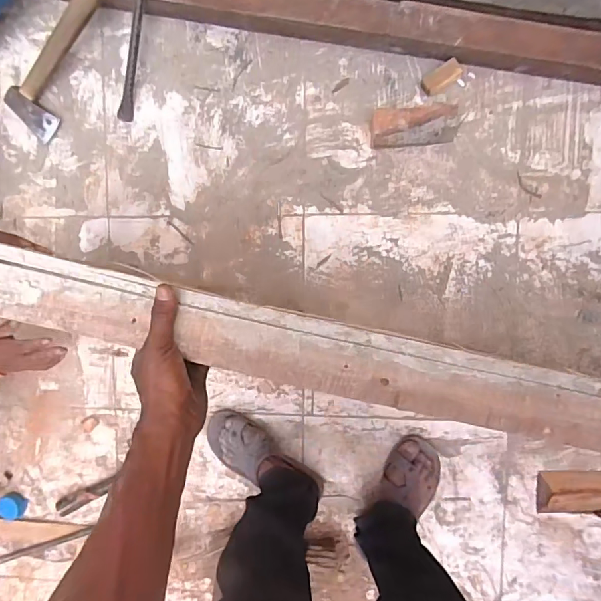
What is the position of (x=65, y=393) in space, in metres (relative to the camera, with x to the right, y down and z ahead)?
(-0.496, 0.196, 0.968)

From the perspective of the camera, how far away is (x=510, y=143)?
0.860 m

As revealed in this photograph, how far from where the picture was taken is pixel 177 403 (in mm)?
419

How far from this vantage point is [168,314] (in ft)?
1.440

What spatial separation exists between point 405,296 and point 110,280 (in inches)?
23.07

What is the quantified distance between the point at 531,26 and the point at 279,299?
640 millimetres

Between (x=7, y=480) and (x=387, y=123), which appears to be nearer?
(x=387, y=123)

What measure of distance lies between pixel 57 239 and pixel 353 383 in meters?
0.757

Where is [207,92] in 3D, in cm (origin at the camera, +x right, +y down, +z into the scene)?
(-17.7, -39.6, 88.8)

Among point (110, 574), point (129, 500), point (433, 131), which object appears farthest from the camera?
point (433, 131)

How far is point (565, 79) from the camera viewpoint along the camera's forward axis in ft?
2.759

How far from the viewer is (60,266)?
0.454 m

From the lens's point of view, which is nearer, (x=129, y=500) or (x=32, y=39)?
(x=129, y=500)

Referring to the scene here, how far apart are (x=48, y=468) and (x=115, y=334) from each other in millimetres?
725

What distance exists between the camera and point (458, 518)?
920 mm

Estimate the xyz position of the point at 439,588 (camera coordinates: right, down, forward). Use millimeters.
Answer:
(198, 411, 666)

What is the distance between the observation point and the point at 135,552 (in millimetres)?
336

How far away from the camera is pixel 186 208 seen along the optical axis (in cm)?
91.1

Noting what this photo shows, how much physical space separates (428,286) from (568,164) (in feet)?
1.063

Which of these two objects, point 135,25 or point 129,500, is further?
point 135,25

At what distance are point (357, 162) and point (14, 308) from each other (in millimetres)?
636

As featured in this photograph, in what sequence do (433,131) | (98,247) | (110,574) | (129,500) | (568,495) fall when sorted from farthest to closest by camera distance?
(98,247) > (433,131) > (568,495) > (129,500) > (110,574)

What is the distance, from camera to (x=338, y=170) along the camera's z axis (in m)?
0.885
